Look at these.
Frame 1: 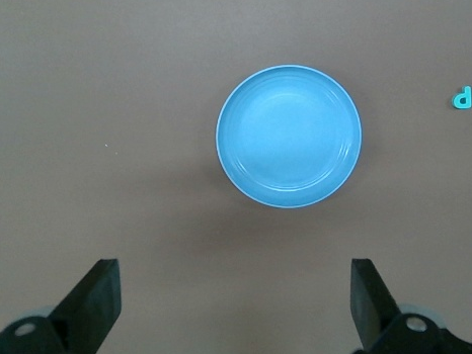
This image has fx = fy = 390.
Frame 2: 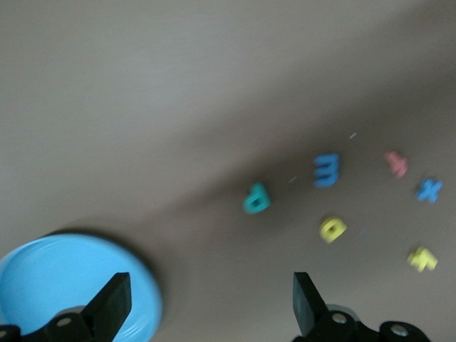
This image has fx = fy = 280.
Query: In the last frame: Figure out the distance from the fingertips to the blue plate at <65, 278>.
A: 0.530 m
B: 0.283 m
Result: B
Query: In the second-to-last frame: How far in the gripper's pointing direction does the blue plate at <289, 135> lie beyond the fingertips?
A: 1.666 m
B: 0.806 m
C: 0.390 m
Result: C
